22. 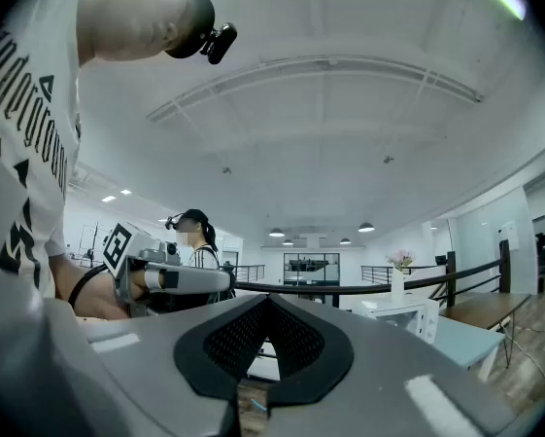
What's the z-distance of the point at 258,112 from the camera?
The point at 258,112 sits about 2.23 m away.

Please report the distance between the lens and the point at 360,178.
3.83 m.

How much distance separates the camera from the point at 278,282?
Estimated at 6.70 m.

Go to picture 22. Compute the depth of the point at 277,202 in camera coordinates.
The camera is 5.36 m from the point at 277,202.

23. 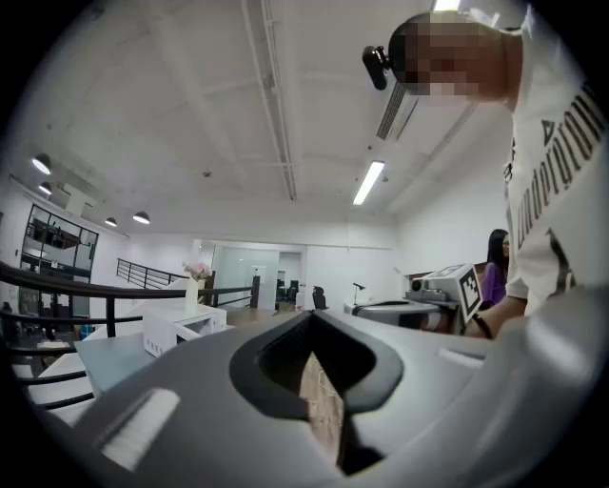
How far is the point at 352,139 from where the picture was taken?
Approximately 2.04 m.

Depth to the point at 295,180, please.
Estimated at 3.09 m.

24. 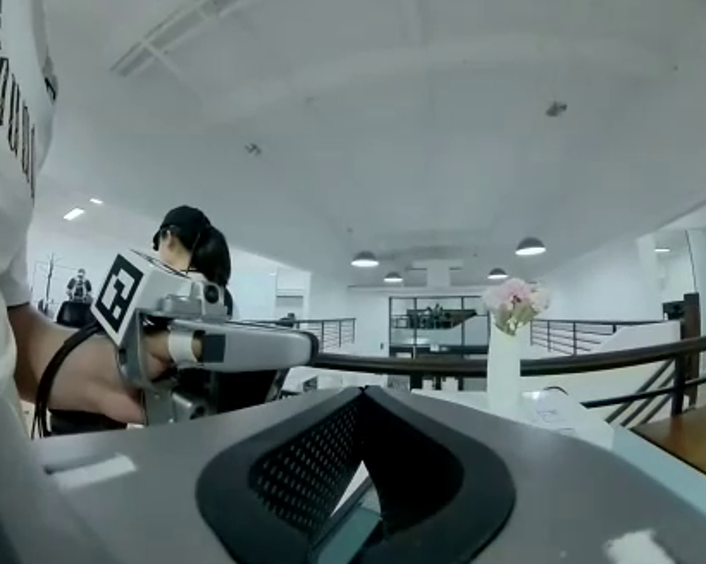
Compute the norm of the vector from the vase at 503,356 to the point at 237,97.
Roughly 3.43 m.

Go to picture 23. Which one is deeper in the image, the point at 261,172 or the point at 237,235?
I'd go with the point at 237,235.

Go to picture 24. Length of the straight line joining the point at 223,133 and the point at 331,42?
Around 1.88 m, point to point.

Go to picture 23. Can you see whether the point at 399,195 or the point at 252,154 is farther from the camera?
I'd go with the point at 399,195.

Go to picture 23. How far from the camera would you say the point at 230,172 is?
Somewhere near 3.07 m.

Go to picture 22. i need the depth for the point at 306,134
Close to 2.68 m.

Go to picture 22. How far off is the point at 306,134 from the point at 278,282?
About 6.23 m apart.

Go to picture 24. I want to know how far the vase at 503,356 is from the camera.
Roughly 0.51 m from the viewpoint.

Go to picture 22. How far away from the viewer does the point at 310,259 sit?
Roughly 6.92 m from the viewpoint.

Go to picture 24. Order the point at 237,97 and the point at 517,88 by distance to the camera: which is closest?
Looks like the point at 517,88.

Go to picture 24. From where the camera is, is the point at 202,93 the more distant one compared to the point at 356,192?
no

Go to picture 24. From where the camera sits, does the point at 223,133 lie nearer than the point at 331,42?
no

